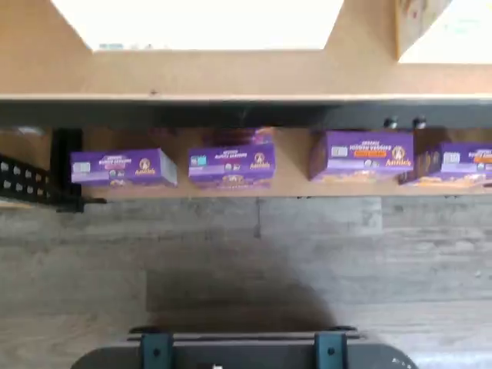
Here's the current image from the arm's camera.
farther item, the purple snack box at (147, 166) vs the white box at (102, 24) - The purple snack box
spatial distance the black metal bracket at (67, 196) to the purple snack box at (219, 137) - 32 cm
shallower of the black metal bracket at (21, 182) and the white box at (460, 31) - The white box
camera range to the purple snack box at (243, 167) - 75 cm
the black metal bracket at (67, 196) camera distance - 90 cm
